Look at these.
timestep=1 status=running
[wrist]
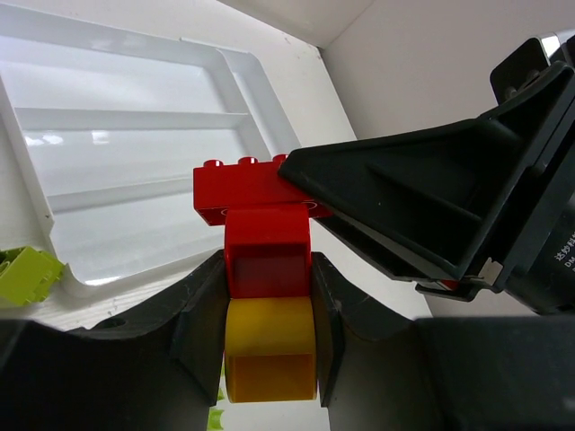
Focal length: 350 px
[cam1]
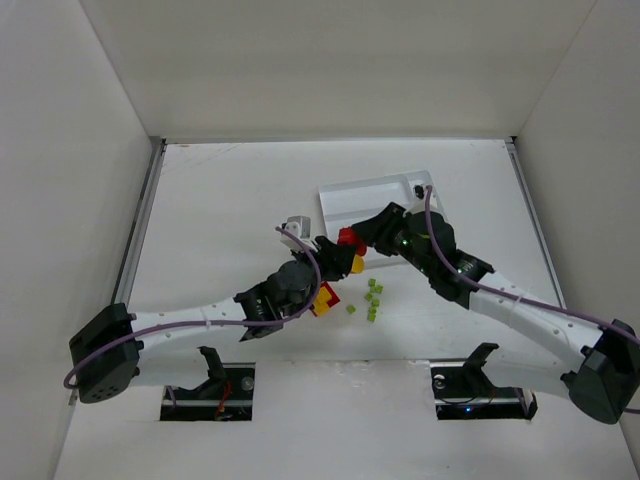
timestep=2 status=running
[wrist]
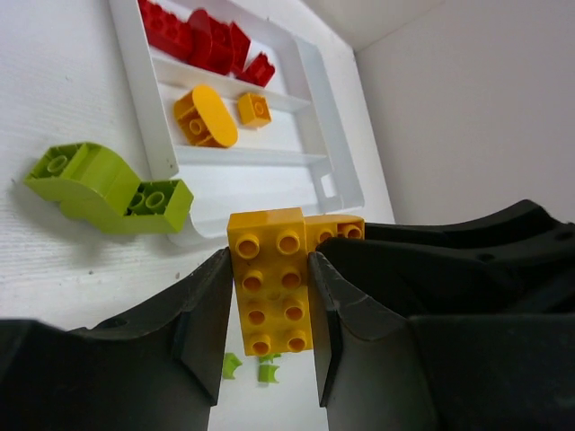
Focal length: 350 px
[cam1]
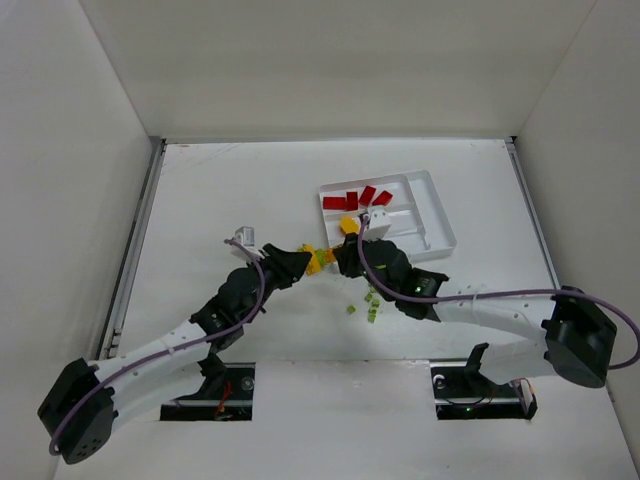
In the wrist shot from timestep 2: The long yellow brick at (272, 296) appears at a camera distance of 15.0 cm.
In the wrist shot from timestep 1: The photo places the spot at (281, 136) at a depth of 50.7 cm.
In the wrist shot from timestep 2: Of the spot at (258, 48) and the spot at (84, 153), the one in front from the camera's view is the spot at (84, 153).
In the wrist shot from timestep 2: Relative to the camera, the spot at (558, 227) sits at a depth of 17.0 cm.
